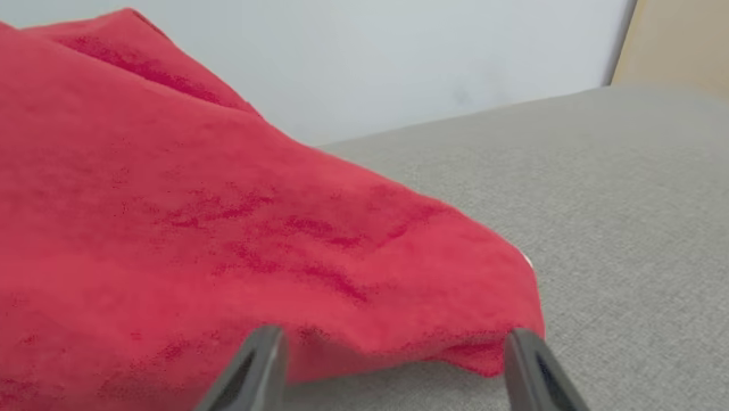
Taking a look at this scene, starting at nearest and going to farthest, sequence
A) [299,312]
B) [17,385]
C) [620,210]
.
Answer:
1. [17,385]
2. [299,312]
3. [620,210]

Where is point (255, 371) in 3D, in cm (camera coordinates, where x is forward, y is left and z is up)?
(9.4, 1.9, -2.8)

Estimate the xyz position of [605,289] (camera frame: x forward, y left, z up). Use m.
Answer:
(0.237, -0.106, -0.036)

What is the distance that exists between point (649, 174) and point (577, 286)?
17.7 centimetres

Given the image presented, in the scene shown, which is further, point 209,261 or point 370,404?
point 370,404

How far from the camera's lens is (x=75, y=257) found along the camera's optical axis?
0.431 ft

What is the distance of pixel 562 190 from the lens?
1.107ft

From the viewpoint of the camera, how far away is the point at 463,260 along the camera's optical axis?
163 mm

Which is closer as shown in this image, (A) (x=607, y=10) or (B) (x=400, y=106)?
(B) (x=400, y=106)

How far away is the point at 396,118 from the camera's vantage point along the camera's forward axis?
796mm

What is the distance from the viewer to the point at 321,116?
71.8cm

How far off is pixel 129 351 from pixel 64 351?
1.3 centimetres

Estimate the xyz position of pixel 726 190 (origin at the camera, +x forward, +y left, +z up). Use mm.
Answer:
(357, -238, 11)

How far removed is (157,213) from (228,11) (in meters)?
0.502

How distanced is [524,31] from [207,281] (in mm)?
848

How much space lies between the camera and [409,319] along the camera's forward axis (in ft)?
0.486

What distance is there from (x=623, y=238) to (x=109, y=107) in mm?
243

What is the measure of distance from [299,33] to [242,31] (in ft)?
0.233

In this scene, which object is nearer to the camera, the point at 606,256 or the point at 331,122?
the point at 606,256

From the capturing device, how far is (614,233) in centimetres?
28.7

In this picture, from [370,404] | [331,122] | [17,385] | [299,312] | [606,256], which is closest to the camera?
[17,385]

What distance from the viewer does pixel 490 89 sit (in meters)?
0.886

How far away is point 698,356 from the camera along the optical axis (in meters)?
0.198
